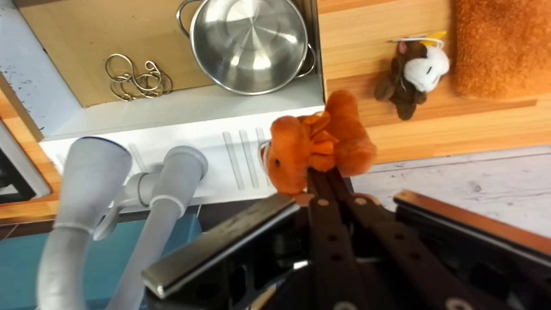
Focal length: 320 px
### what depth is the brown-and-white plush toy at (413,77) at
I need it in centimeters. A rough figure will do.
about 26 cm

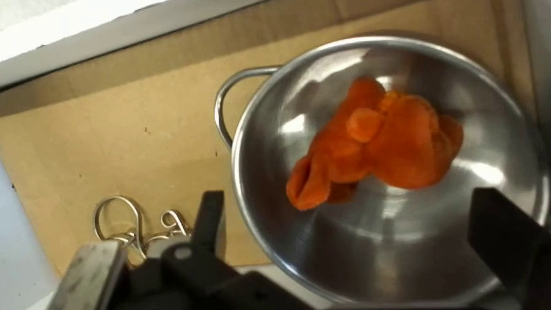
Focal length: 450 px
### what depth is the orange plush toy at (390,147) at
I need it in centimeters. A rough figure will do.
about 18 cm

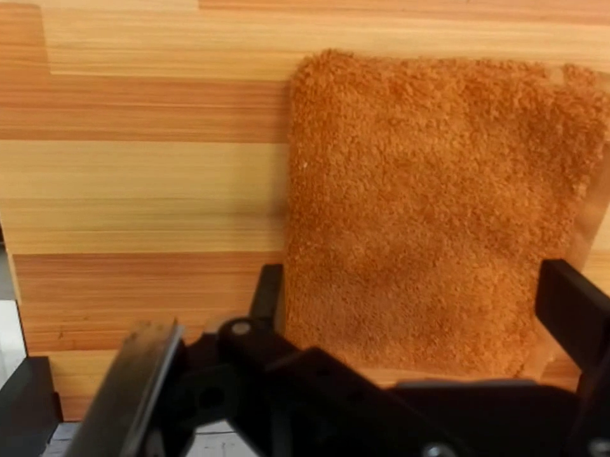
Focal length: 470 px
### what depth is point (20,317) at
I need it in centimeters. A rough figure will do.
about 27 cm

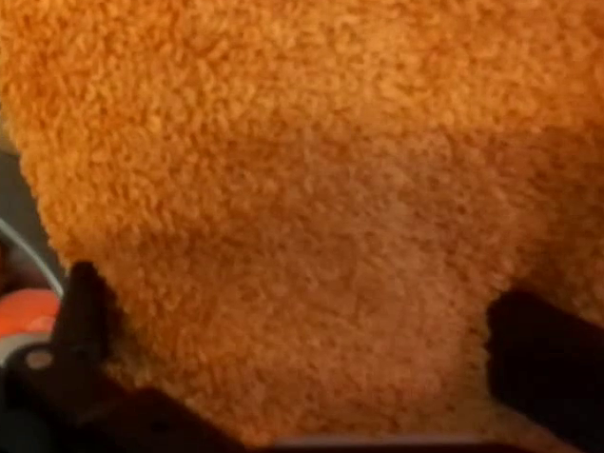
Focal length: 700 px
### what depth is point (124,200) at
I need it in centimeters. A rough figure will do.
about 13 cm

